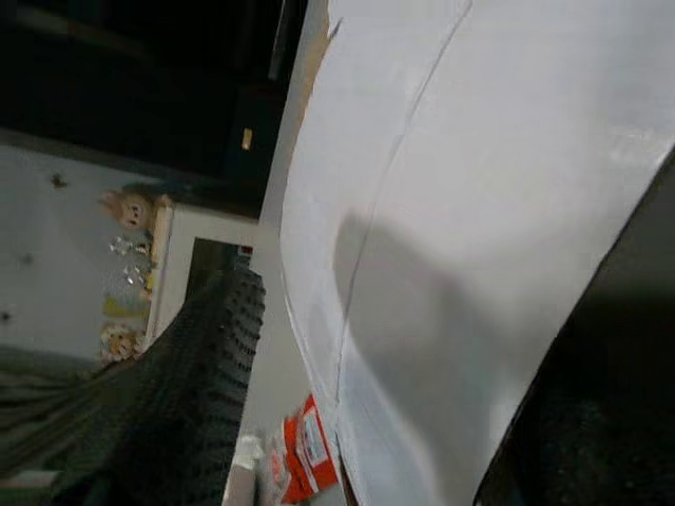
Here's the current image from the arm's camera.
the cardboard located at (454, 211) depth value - 7 cm
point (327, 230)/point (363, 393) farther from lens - point (327, 230)
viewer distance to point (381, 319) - 9 cm
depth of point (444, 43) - 9 cm
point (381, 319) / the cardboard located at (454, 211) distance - 3 cm
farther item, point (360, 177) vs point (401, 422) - point (360, 177)
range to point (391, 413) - 9 cm
